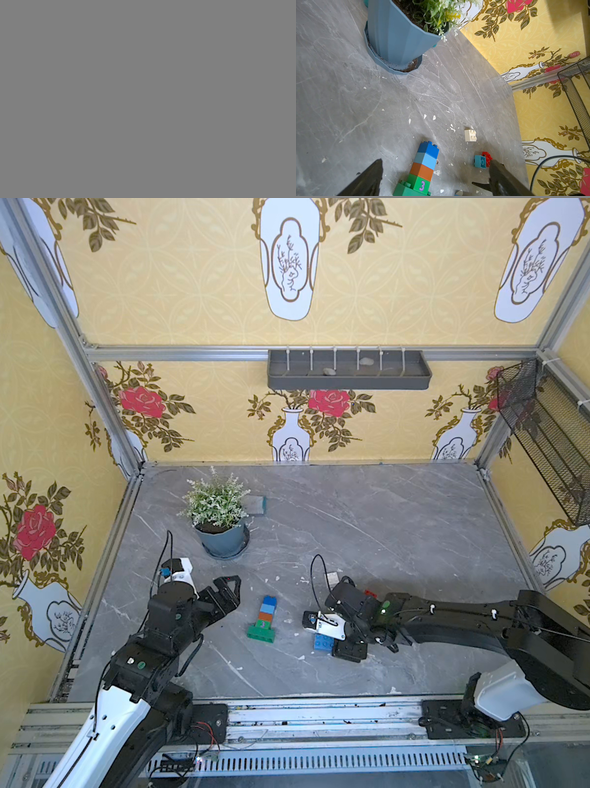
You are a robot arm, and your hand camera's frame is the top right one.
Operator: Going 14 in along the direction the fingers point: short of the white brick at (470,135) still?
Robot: No.
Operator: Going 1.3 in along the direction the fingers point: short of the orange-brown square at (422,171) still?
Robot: Yes.
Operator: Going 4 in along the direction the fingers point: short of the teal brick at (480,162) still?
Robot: Yes.
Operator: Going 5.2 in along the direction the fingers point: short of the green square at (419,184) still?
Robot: No.
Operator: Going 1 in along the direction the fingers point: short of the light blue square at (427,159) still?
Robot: Yes.
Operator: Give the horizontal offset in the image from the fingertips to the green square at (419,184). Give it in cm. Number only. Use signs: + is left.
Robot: +2.5
